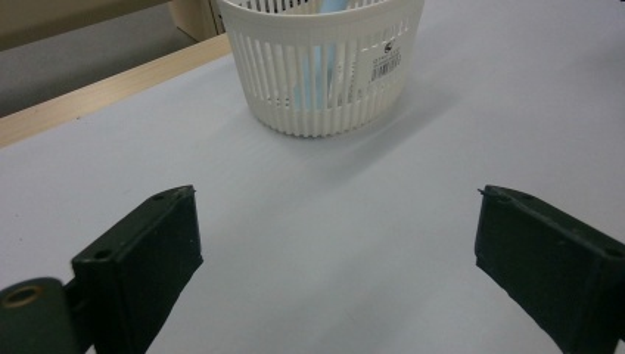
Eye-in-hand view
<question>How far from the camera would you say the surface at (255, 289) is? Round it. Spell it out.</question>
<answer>Eighteen centimetres</answer>
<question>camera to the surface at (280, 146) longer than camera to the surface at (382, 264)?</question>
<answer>Yes</answer>
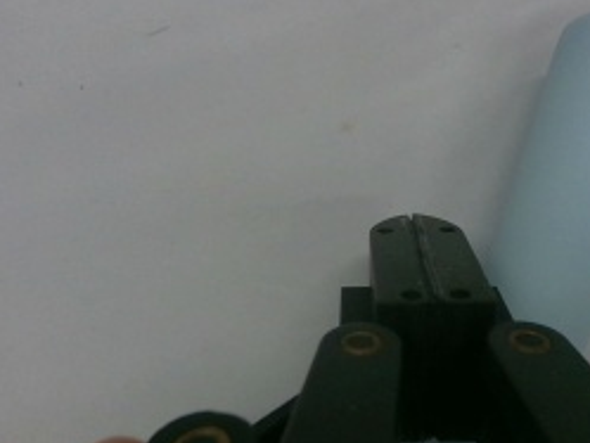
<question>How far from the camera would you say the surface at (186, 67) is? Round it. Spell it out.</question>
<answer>Thirteen centimetres</answer>
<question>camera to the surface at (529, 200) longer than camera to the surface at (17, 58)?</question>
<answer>No</answer>
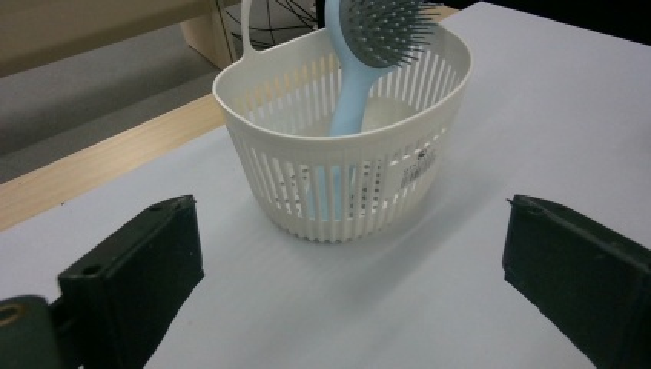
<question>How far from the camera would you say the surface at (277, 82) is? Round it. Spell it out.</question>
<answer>Twenty-four centimetres</answer>
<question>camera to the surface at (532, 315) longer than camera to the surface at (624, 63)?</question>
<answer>No</answer>
